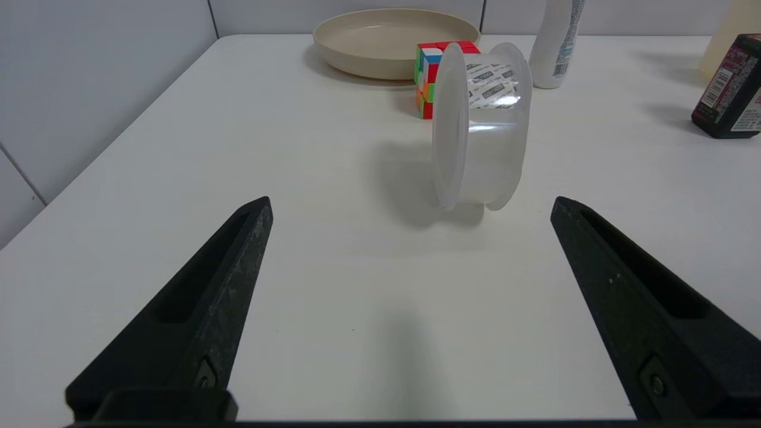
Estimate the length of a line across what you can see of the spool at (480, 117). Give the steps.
Actual size: about 9.0 cm
Edges: (479, 204), (481, 53)
Size in pixels = sqrt((481 - 479)^2 + (204 - 53)^2) = 151 px
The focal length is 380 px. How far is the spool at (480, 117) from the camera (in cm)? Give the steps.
Depth = focal length * actual size / size in pixels = 380 * 9.0 / 151 = 22.6 cm
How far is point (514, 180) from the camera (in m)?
0.227
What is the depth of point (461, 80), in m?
0.216
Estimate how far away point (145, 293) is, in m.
0.227
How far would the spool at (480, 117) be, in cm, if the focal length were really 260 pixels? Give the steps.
Depth = focal length * actual size / size in pixels = 260 * 9.0 / 151 = 15.5 cm
